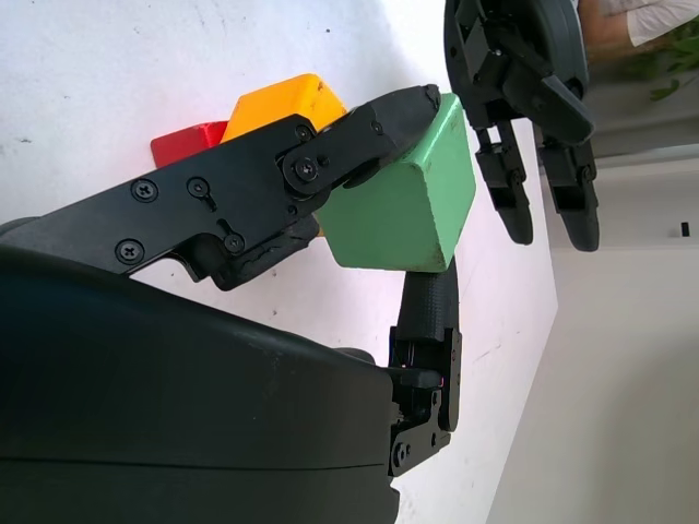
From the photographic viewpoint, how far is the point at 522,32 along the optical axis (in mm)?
250

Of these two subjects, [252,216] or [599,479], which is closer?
[252,216]

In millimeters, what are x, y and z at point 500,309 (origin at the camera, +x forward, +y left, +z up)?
(623, -206, -67)

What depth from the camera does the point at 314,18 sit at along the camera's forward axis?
31.5 cm

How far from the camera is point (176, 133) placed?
190mm

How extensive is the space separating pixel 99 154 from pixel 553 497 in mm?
742

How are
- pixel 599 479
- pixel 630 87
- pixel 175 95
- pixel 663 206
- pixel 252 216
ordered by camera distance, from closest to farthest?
pixel 252 216 → pixel 175 95 → pixel 599 479 → pixel 663 206 → pixel 630 87

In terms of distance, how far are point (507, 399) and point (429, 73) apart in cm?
46.7

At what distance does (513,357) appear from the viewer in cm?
66.6

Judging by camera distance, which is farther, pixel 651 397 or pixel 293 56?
pixel 651 397

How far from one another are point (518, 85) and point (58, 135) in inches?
9.16

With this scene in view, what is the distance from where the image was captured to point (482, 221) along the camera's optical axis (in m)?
0.570

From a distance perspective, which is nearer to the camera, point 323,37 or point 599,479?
point 323,37

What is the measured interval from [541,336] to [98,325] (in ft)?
2.771

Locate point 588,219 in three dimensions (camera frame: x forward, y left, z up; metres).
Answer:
(0.302, -0.163, 0.031)

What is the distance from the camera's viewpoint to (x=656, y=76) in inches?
62.44

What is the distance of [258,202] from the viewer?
84 mm

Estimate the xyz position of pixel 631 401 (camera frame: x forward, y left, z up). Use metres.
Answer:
(0.746, -0.479, -0.242)

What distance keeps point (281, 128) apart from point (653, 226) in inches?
55.09

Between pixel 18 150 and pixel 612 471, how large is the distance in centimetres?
80.6

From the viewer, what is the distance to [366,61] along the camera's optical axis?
0.368 meters

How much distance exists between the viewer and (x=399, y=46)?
0.413 m

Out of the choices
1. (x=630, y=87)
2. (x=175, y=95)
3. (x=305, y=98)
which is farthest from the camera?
(x=630, y=87)
